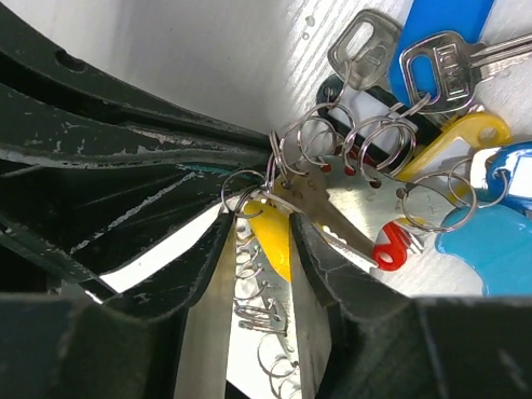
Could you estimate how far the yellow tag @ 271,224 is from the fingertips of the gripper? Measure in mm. about 5 mm
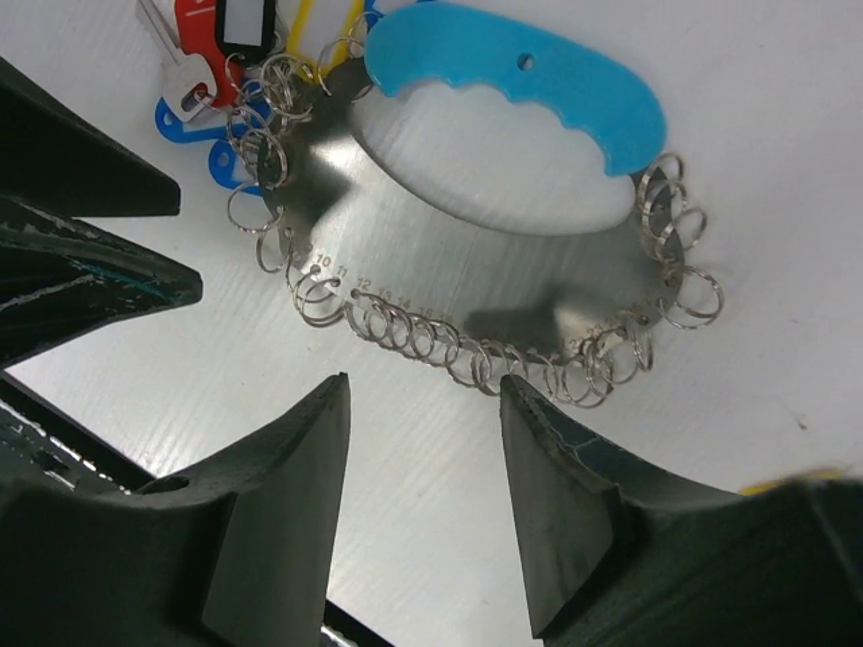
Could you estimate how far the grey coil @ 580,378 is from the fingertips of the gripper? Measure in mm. about 95 mm
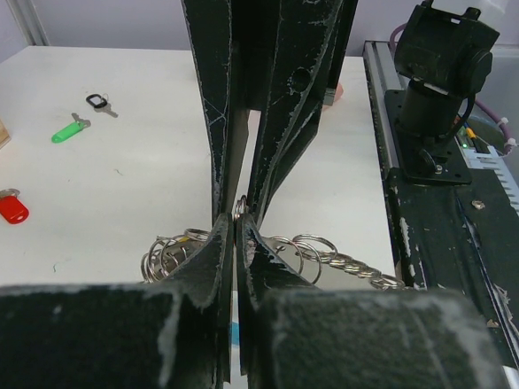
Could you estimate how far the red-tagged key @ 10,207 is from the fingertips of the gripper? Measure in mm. about 334 mm
